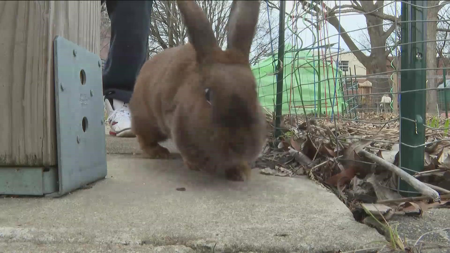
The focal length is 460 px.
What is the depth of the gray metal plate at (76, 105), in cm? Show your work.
Edge pixels: (63, 37), (69, 192)
Actual span ≈ 15.4 cm
Span in the image = √((69 − 63)² + (192 − 37)²) = 155 px
Distance = focal length × actual span ÷ span in the image = 460 × 15.4 ÷ 155 = 45.7 cm
